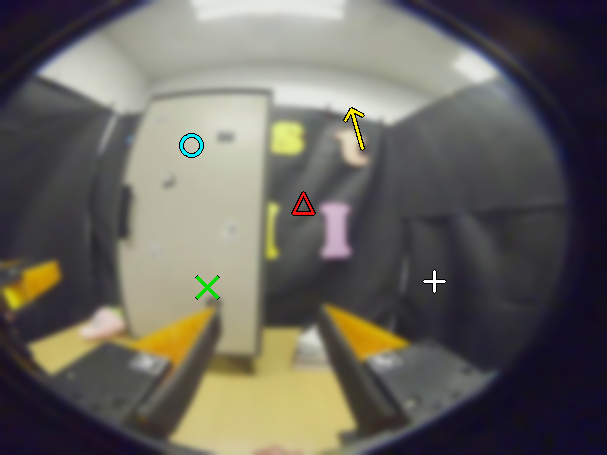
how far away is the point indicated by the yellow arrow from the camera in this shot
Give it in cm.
131.8
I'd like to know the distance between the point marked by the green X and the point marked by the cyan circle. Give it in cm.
39.0
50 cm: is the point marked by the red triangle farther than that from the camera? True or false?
True.
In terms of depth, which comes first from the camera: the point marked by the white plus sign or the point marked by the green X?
point marked by the green X
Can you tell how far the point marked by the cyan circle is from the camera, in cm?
39.9
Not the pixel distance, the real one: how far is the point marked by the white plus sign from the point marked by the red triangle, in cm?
76.4
